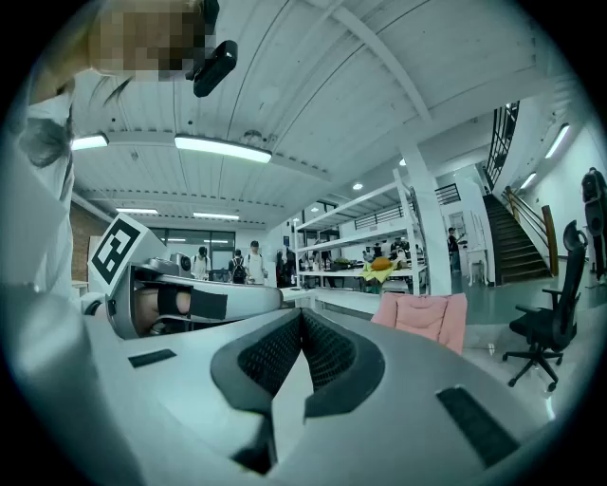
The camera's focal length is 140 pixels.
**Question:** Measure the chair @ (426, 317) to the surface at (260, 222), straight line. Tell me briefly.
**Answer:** Roughly 17.3 feet in a straight line.

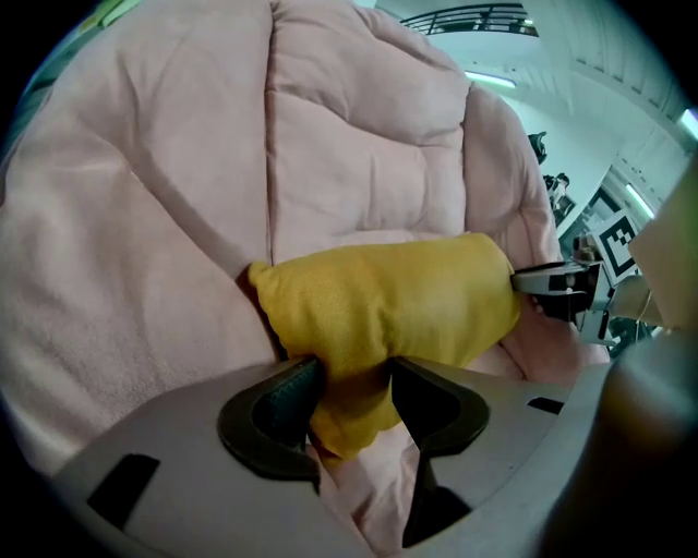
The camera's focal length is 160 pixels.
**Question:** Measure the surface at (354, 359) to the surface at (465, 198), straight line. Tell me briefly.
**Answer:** Roughly 1.1 feet in a straight line.

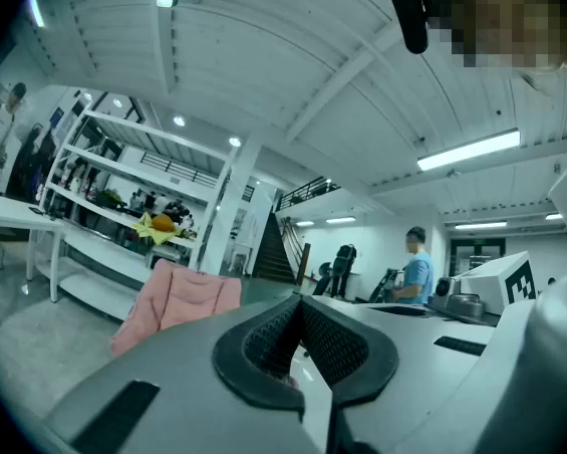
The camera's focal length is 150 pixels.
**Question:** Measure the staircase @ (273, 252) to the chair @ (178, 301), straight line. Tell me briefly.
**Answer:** Roughly 11.7 feet in a straight line.

